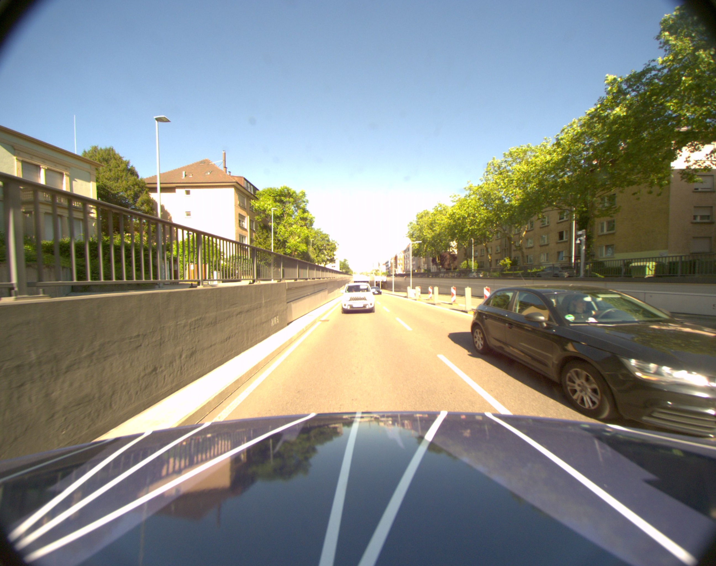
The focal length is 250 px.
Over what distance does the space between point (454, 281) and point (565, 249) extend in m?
14.8

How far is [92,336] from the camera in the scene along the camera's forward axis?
235 centimetres

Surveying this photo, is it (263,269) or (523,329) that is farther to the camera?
(263,269)

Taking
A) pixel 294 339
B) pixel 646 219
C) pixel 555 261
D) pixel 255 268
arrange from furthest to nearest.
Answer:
1. pixel 555 261
2. pixel 646 219
3. pixel 294 339
4. pixel 255 268

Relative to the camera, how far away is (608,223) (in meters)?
28.4

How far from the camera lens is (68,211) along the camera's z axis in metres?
2.43

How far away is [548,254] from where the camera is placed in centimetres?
3753

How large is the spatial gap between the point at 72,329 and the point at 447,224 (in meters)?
54.8

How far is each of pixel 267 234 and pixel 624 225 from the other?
43.0m

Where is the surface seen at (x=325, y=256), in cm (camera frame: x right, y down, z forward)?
(-805, -684, 5918)

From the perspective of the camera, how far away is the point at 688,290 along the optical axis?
35.6 feet

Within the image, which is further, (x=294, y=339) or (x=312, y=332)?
(x=312, y=332)

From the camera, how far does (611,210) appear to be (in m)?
27.8

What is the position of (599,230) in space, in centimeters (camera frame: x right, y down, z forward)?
(2797, -643, 2924)

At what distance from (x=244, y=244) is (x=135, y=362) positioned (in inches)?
1418

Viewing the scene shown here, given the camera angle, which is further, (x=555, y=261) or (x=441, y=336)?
(x=555, y=261)

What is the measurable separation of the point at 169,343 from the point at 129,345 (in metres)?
0.62

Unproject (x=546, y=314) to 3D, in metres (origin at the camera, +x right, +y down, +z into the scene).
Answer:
(3.61, 0.54, 4.84)

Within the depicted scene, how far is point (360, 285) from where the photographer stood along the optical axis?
14.7 metres

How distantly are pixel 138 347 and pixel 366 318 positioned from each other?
1000 centimetres

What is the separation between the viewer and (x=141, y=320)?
2.89 m

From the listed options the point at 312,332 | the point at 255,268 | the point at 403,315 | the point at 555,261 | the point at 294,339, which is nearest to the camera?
the point at 255,268

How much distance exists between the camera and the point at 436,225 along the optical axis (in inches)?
2303
